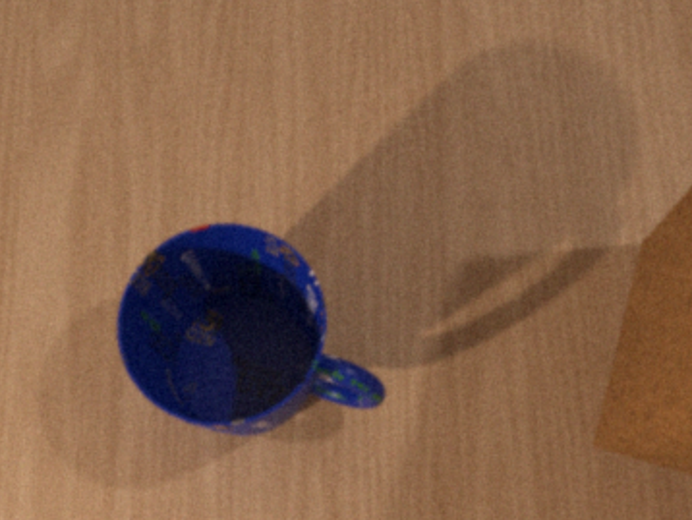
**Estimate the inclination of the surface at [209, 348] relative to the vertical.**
90°

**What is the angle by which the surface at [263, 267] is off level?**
85°

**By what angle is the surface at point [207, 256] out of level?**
85°

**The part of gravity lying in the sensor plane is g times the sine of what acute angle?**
18°

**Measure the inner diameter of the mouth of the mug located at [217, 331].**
8 cm

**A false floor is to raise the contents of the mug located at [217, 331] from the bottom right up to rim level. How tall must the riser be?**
8 cm

